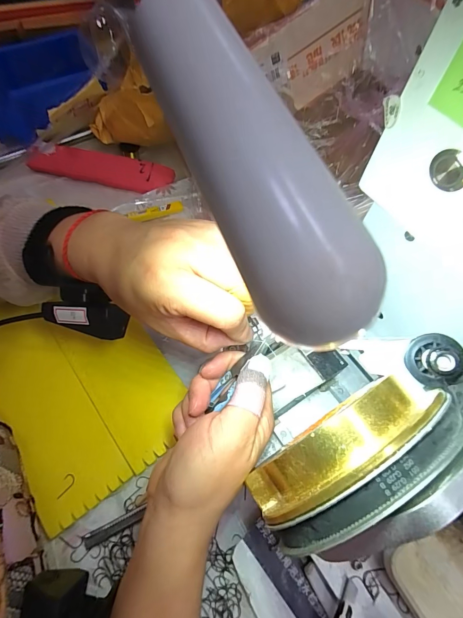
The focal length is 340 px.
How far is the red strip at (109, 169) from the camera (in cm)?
47.4
